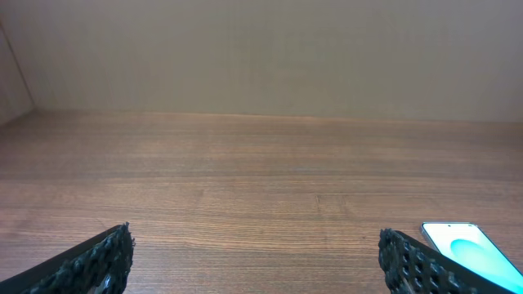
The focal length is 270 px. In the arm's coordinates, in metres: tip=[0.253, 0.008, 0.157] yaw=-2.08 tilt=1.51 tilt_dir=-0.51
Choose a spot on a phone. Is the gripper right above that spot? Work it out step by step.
Phone: pixel (458, 239)
Going straight down, the gripper lands: below the image
Error right in the image: about 0.233 m
Error up in the image: about 0.146 m
Image right, in the arm's axes = (cos(yaw), sin(yaw)) = (cos(-2.08), sin(-2.08)) = (-0.487, -0.873)
Image up, in the arm's axes = (-sin(yaw), cos(yaw)) = (0.873, -0.487)
Move = error right * image right + error up * image up = 0.233 * (-0.487, -0.873) + 0.146 * (0.873, -0.487) = (0.014, -0.275) m
Goal = tip + move = (0.253, 0.008) + (0.014, -0.275) = (0.267, -0.267) m
Distance to move = sqrt(0.014^2 + (-0.275)^2) = 0.275 m
Lined up (within 0.02 m)? 0.275 >= 0.02, so no
